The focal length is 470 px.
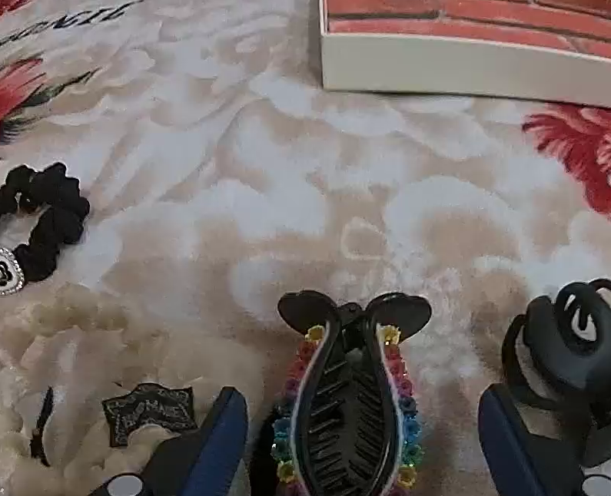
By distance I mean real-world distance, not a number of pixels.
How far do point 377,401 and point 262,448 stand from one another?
3.7cm

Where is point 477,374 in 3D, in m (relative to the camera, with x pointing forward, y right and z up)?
(0.139, 0.054, -0.040)

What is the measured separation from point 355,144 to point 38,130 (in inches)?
7.91

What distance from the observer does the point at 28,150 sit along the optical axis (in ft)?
0.814

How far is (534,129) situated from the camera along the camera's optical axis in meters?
0.229

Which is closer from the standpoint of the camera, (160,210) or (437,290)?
(437,290)

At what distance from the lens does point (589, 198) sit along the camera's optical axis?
0.636 ft

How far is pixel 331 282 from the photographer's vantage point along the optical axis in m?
0.169

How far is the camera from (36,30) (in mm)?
444

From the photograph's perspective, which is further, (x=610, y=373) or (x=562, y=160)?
(x=562, y=160)

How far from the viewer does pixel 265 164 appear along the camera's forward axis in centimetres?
21.5

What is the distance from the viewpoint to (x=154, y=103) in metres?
0.270

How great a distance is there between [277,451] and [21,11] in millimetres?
772

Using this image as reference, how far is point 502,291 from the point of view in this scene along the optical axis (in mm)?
162

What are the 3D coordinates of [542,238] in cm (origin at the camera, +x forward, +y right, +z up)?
(17.8, 9.7, 0.5)

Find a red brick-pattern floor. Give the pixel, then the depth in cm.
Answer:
(495,9), 37.1 cm

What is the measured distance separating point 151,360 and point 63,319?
0.095 ft

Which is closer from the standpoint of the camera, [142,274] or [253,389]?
[253,389]
